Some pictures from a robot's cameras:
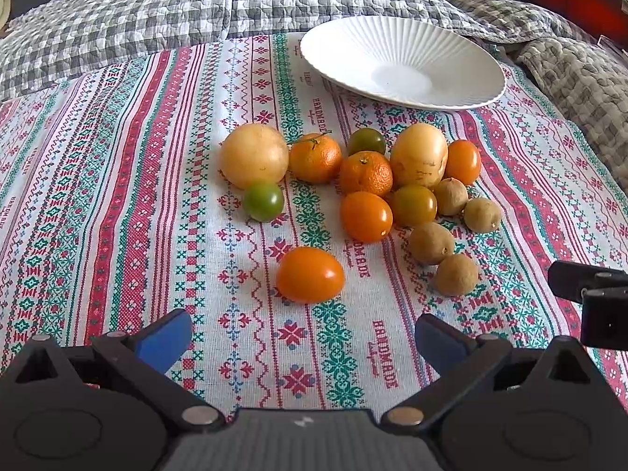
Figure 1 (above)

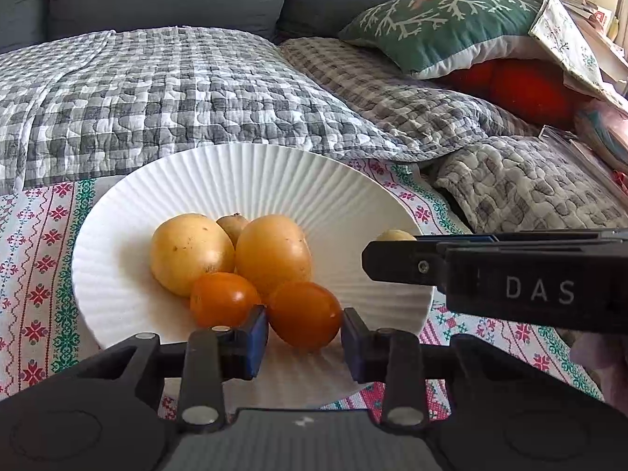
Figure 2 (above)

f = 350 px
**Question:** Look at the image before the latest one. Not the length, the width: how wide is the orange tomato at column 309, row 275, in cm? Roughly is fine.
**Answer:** Best guess: 4 cm.

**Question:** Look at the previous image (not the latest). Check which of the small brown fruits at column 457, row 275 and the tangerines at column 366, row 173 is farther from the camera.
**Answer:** The more distant is the tangerines.

